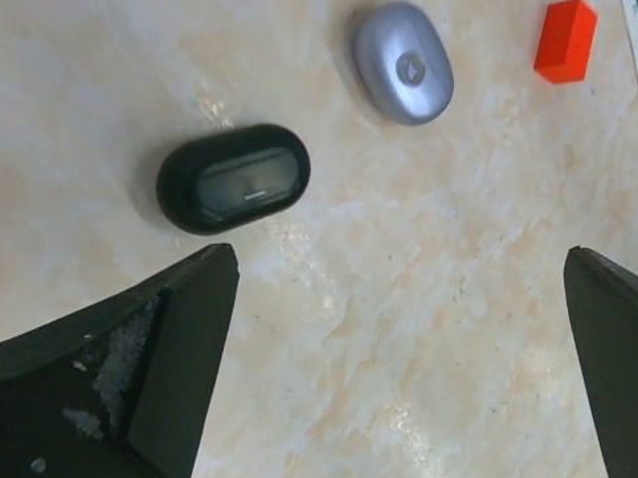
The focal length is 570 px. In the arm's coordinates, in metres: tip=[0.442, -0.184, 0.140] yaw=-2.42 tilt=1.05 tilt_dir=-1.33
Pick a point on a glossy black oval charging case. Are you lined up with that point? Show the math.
Glossy black oval charging case: at (230, 179)
Spot straight below the gripper: (213, 235)
Gap right in the picture ≈ -0.003 m
Gap up in the picture ≈ 0.024 m
Picture right, in the arm's axes = (cos(yaw), sin(yaw)) = (cos(-2.42), sin(-2.42)) = (-0.751, -0.661)
Picture up, in the arm's axes = (-sin(yaw), cos(yaw)) = (0.661, -0.751)
Move = gap right × picture right + gap up × picture up = -0.003 × (-0.751, -0.661) + 0.024 × (0.661, -0.751) = (0.018, -0.016) m
Goal = tip + move = (0.442, -0.184) + (0.018, -0.016) = (0.460, -0.200) m
Distance to move = √(0.018² + (-0.016)²) = 0.024 m
Lined up (within 0.02 m)? 0.024 ≥ 0.02, so no
